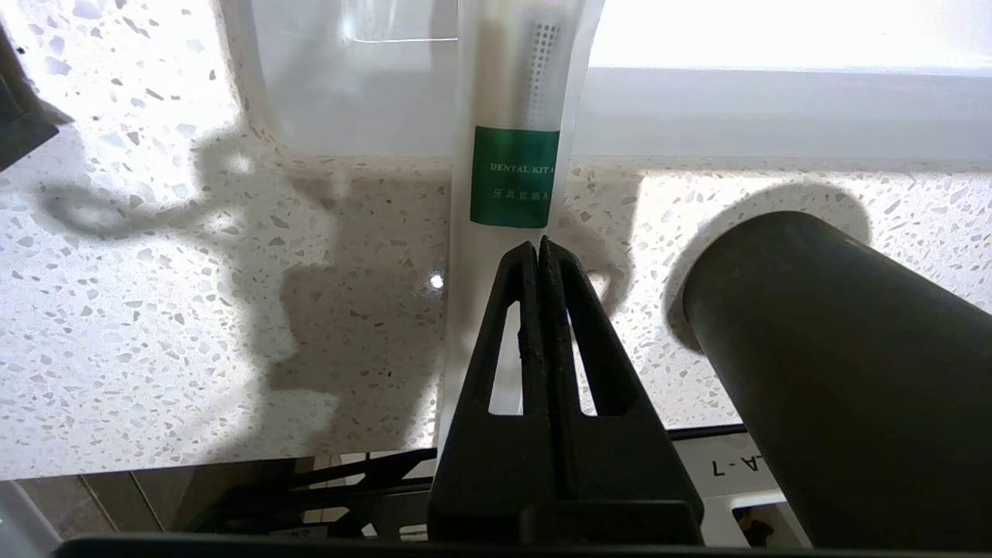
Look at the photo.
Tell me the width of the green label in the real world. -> 2.3 centimeters.
